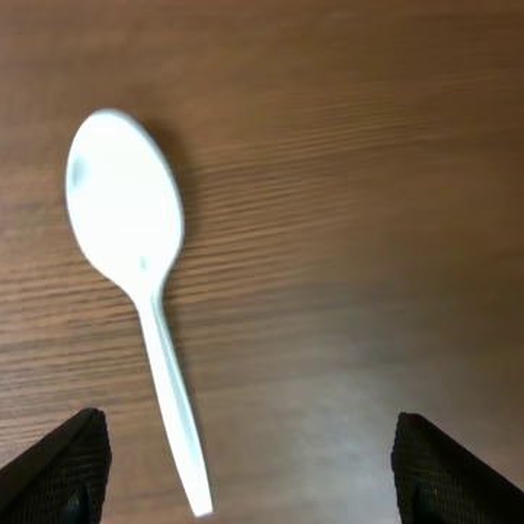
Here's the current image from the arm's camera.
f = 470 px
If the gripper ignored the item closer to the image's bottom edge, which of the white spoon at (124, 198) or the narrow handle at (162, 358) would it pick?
The white spoon.

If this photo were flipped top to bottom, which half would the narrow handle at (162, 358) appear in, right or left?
Left.

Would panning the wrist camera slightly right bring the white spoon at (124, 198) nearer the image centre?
No.

